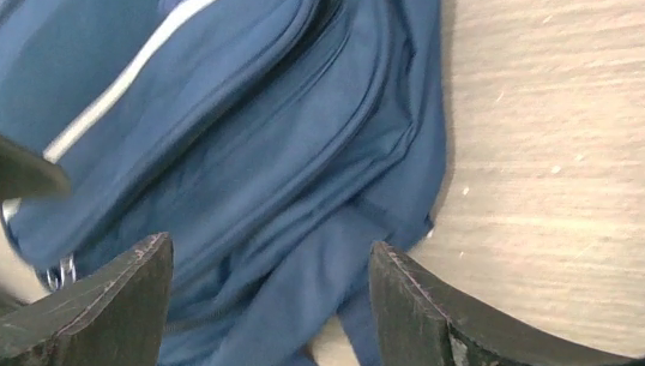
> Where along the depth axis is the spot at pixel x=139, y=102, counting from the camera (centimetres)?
Approximately 24.9 centimeters.
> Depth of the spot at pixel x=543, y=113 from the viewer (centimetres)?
Approximately 28.4 centimeters.
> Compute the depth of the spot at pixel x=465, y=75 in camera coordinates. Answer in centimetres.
Approximately 31.0 centimeters.
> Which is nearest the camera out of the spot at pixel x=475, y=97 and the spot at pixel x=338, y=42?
The spot at pixel x=338, y=42.
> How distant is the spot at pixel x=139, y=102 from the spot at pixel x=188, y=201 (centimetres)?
Approximately 5.4 centimeters.
